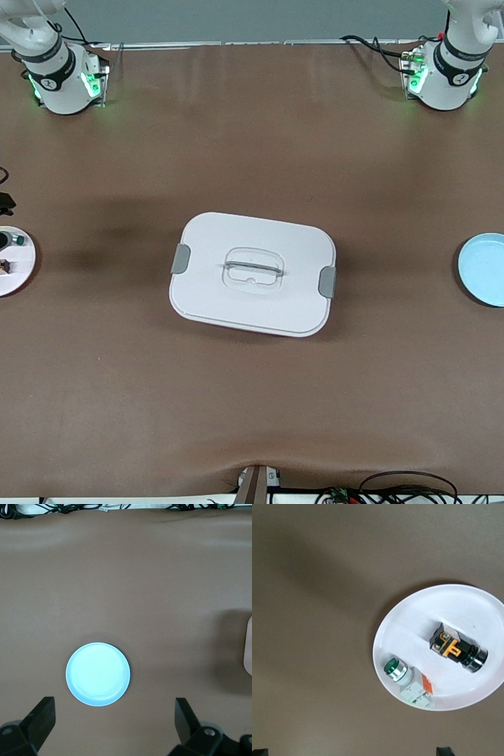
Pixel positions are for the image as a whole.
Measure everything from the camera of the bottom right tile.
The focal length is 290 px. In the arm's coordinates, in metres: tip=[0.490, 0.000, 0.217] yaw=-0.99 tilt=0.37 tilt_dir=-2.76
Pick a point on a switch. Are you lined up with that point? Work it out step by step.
Switch: at (458, 646)
Spot straight below the gripper: (374, 615)
Offset right in the picture ≈ 0.103 m
Offset up in the picture ≈ -0.026 m
Picture right, in the arm's axes = (cos(yaw), sin(yaw)) = (cos(-0.99), sin(-0.99)) = (0.549, -0.836)
Picture up, in the arm's axes = (-sin(yaw), cos(yaw)) = (0.836, 0.549)
Move = offset right × picture right + offset up × picture up = 0.103 × (0.549, -0.836) + (-0.026) × (0.836, 0.549) = (0.035, -0.100) m
New position = tip + move = (0.490, 0.000) + (0.035, -0.100) = (0.525, -0.100) m
Distance to move = √(0.035² + (-0.100)²) = 0.106 m
Lined up (within 0.02 m)? 0.106 ≥ 0.02, so no
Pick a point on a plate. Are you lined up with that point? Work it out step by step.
Plate: at (487, 613)
Spot straight below the gripper: (374, 615)
Offset right in the picture ≈ 0.142 m
Offset up in the picture ≈ 0.006 m
Picture right, in the arm's axes = (cos(yaw), sin(yaw)) = (cos(-0.99), sin(-0.99)) = (0.549, -0.836)
Picture up, in the arm's axes = (-sin(yaw), cos(yaw)) = (0.836, 0.549)
Move = offset right × picture right + offset up × picture up = 0.142 × (0.549, -0.836) + 0.006 × (0.836, 0.549) = (0.083, -0.115) m
New position = tip + move = (0.490, 0.000) + (0.083, -0.115) = (0.573, -0.115) m
Distance to move = √(0.083² + (-0.115)²) = 0.142 m
Lined up (within 0.02 m)? 0.142 ≥ 0.02, so no
